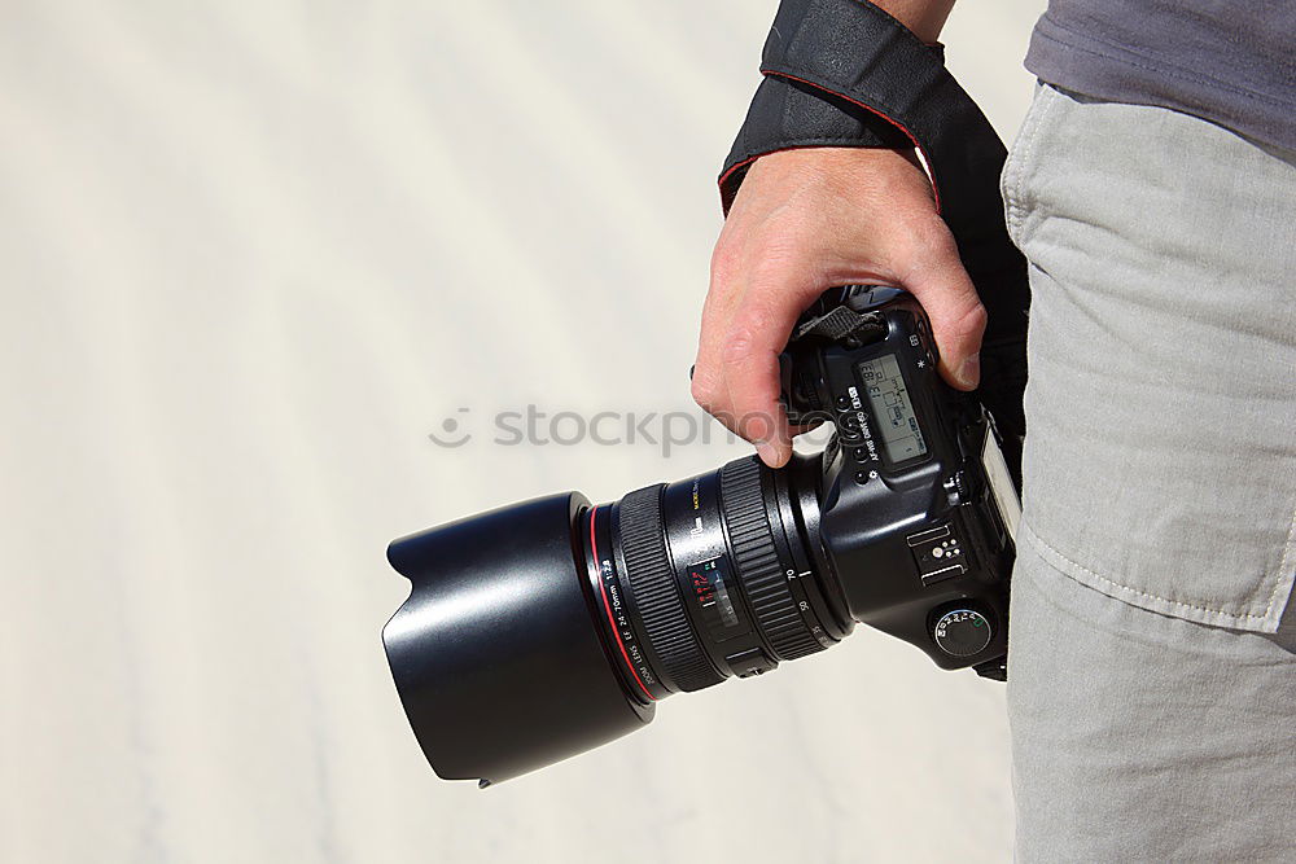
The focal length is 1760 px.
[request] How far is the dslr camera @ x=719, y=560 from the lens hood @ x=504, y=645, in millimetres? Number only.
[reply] 93
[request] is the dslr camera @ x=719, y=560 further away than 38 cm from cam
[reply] yes
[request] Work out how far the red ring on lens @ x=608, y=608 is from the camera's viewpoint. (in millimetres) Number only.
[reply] 722
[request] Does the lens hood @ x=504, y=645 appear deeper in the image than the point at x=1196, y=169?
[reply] yes
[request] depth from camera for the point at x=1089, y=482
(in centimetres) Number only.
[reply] 56
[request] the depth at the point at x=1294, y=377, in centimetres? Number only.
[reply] 53
